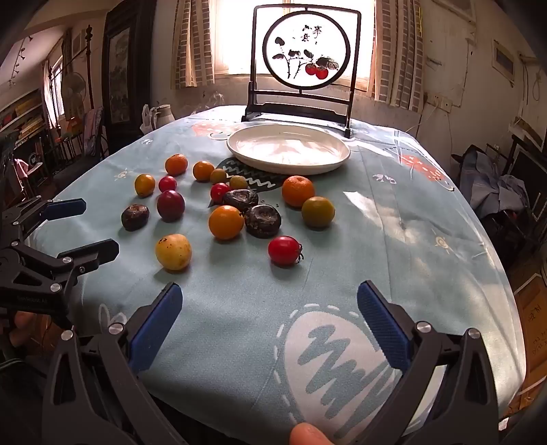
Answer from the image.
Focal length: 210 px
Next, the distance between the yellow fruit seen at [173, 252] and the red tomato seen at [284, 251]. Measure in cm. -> 10.8
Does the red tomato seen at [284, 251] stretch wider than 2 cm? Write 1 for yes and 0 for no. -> 1
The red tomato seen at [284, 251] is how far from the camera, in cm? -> 20.1
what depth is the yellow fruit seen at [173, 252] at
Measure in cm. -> 18.5
